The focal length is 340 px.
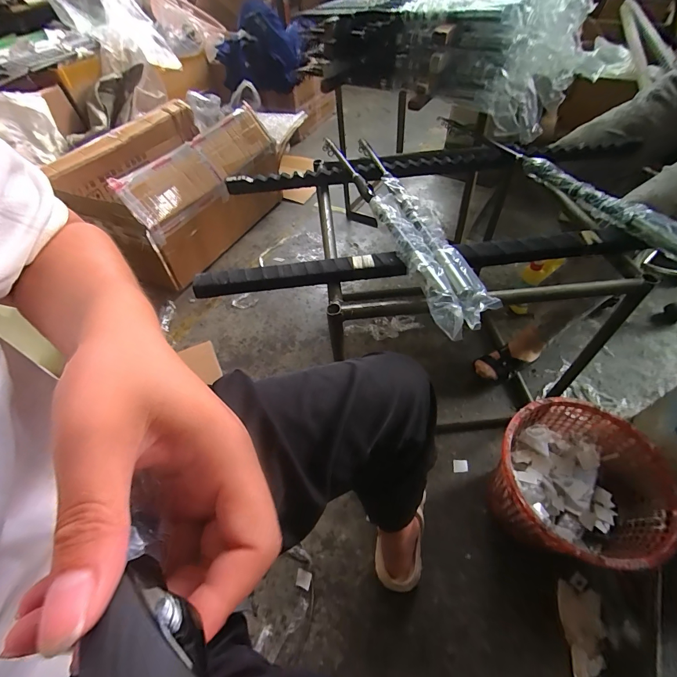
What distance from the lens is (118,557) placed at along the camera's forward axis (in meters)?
0.103

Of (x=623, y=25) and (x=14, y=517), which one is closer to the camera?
(x=14, y=517)

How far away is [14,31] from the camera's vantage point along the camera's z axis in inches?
56.35

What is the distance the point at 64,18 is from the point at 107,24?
0.153m

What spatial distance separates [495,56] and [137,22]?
5.069 ft

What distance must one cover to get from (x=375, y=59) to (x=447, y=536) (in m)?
1.257

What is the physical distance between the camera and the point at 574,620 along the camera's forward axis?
26.39 inches

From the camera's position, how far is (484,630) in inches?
26.54

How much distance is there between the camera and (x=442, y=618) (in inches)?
27.20

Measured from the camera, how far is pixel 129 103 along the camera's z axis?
1.381m

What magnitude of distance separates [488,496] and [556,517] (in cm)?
16.9

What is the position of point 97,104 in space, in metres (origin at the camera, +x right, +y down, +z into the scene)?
(-0.949, -0.921, 1.349)

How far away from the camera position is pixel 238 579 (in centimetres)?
11.6

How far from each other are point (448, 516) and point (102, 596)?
861mm

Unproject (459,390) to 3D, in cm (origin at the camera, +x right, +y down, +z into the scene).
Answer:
(35.1, 15.1, 99.3)

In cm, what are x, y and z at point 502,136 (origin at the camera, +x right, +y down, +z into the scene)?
(44.4, -54.8, 92.7)

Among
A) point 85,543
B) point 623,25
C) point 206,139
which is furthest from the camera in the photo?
point 623,25

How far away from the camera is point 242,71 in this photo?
5.402 feet

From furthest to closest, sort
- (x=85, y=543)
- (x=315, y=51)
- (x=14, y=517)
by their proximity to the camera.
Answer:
(x=315, y=51), (x=14, y=517), (x=85, y=543)

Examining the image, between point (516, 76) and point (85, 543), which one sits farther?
point (516, 76)

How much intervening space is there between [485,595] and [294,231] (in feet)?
4.552

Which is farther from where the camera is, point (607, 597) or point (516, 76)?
point (516, 76)

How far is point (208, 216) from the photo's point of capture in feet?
4.366
